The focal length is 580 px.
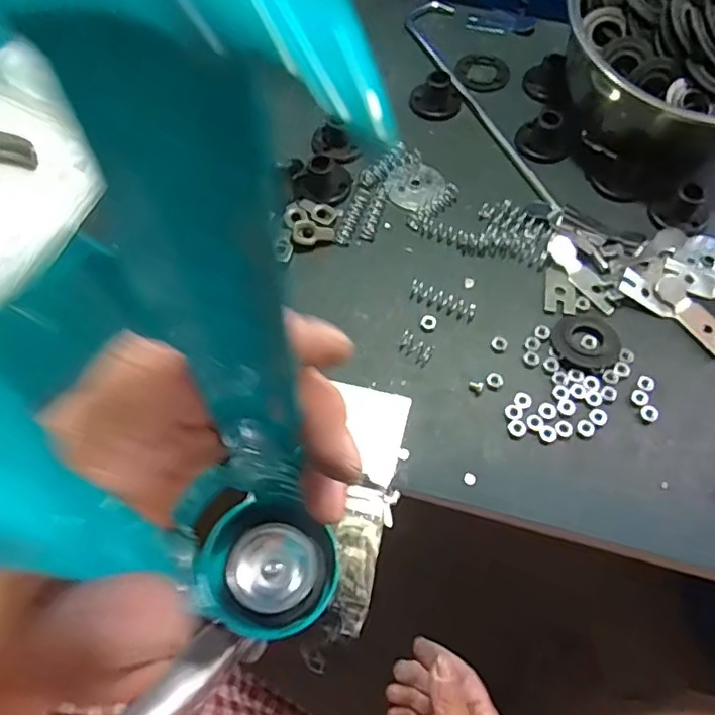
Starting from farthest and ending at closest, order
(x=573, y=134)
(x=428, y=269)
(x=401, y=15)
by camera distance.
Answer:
(x=401, y=15)
(x=573, y=134)
(x=428, y=269)

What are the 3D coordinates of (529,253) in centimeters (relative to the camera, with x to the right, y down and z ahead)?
(12.5, -7.5, 42.3)

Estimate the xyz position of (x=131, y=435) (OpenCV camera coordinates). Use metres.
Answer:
(-0.051, 0.018, 0.130)

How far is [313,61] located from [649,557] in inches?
18.24

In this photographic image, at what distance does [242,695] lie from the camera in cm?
52.1

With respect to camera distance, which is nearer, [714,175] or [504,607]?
[714,175]

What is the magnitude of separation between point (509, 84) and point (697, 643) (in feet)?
2.705

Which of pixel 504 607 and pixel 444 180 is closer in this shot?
pixel 444 180

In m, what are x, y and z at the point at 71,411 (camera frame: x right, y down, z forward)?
(-0.056, 0.011, 0.114)

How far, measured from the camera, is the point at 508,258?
1.391 feet

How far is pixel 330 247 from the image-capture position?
1.400ft

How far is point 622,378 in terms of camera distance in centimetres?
37.7

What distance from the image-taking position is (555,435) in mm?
359

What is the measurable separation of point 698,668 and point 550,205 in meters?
0.772

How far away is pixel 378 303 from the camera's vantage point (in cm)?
40.8

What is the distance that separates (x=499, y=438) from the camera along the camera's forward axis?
360 millimetres

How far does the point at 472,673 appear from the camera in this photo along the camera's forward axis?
40.2 cm

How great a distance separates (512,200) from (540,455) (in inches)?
7.91

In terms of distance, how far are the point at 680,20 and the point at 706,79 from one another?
0.046 meters

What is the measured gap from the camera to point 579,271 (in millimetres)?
413

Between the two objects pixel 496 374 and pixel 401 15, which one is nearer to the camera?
pixel 496 374

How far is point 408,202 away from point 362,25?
0.685ft

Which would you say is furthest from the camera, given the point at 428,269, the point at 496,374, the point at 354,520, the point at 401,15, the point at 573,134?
the point at 401,15
